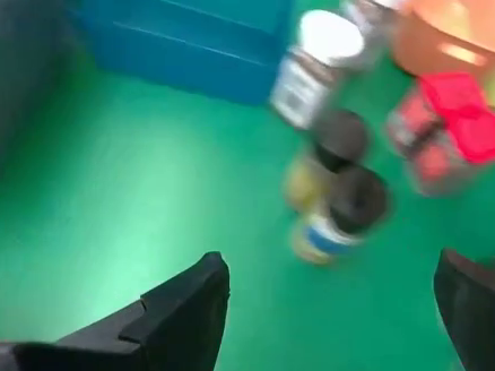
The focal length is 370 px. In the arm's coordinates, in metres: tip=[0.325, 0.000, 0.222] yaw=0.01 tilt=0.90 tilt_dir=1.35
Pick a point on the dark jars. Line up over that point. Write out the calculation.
Dark jars: at (350, 173)
Spot straight below the gripper: (238, 360)
Offset right in the picture ~ 0.051 m
Offset up in the picture ~ 0.105 m
Picture right, in the arm's axes = (cos(yaw), sin(yaw)) = (cos(0.01), sin(0.01)) = (1.000, 0.010)
Picture up, in the arm's axes = (-sin(yaw), cos(yaw)) = (-0.010, 1.000)
Move = offset right * picture right + offset up * picture up = 0.051 * (1.000, 0.010) + 0.105 * (-0.010, 1.000) = (0.050, 0.106) m
Target = tip + move = (0.325, 0.000) + (0.050, 0.106) = (0.375, 0.106) m
Distance to move = sqrt(0.050**2 + 0.106**2) = 0.117 m
Lined up already (within 0.02 m)? 0.117 >= 0.02, so no
